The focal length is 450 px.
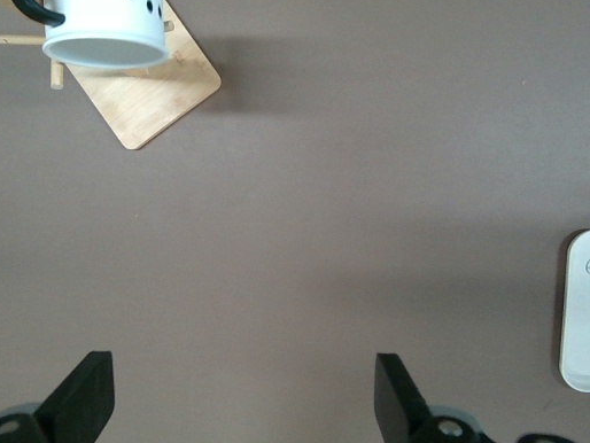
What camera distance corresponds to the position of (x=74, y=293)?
2.047ft

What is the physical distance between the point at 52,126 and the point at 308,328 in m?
0.46

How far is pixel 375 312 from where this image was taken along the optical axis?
622 mm

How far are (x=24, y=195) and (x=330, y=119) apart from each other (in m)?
0.44

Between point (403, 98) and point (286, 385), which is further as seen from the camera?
point (286, 385)

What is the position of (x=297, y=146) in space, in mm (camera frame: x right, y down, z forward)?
(3, -101, 597)

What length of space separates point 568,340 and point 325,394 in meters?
0.34

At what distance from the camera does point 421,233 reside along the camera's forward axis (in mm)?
608

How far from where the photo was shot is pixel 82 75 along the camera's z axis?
1.904 ft

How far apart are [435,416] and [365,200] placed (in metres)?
0.50

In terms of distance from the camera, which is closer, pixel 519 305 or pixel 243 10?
pixel 243 10

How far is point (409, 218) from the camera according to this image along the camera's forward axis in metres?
0.61

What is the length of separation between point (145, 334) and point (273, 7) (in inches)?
19.08

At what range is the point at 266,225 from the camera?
60.9cm

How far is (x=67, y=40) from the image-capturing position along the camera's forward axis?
1.004ft

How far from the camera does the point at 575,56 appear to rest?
579mm

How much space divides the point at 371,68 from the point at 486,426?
518 millimetres

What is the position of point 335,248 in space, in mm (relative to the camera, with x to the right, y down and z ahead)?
(54, 36, 612)

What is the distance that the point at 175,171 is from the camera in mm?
602

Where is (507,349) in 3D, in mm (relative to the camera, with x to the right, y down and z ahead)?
(290, 175, 626)
